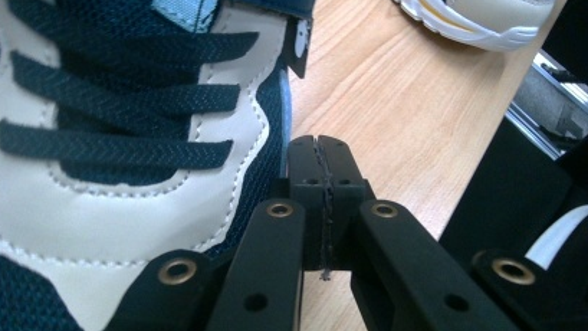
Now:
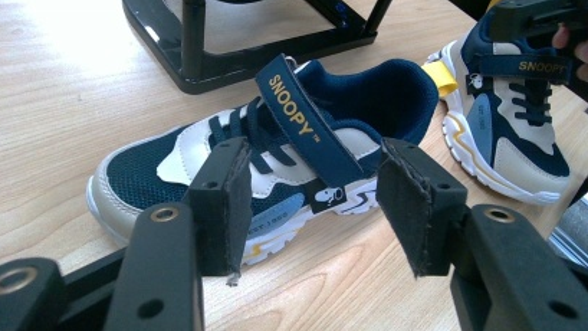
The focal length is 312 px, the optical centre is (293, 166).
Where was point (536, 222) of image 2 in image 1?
[501, 78]
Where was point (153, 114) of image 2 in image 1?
out of view
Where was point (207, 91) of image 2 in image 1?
out of view
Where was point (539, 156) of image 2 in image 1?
out of view
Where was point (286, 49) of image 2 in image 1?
out of view
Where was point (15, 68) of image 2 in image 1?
out of view
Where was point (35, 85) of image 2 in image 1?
out of view
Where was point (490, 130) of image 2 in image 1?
out of view
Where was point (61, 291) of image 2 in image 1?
on the gripper
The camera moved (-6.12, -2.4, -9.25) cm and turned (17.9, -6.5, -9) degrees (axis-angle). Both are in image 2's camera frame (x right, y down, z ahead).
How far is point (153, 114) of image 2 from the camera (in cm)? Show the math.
Match in image 1: out of view, so can't triangulate
Estimated depth ≈ 24.4 cm
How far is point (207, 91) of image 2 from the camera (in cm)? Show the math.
Match in image 1: out of view, so can't triangulate
Estimated depth ≈ 27.2 cm
